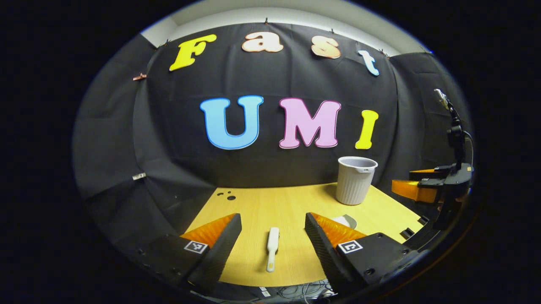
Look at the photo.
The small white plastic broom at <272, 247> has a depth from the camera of 15 inches.
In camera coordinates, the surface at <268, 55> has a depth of 21 inches.
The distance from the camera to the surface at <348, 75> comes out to 22 inches.
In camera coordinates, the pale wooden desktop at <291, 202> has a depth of 28 inches.
